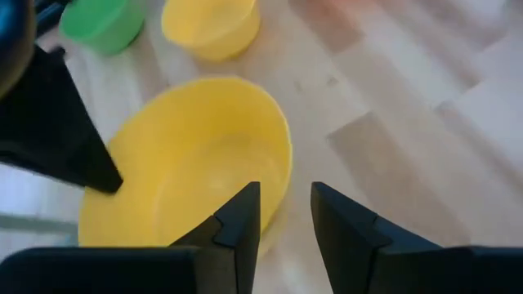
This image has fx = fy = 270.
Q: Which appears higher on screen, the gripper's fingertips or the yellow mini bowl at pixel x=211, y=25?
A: In the photo, the yellow mini bowl at pixel x=211, y=25 appears higher than the gripper's fingertips.
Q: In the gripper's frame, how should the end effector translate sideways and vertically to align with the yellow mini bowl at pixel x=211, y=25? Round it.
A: You'd move 3 in to the left and 4 in up.
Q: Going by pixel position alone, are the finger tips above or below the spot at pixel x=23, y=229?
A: The finger tips appear above the spot at pixel x=23, y=229 in the frame.
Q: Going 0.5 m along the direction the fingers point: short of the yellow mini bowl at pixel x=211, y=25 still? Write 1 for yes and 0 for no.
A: 0
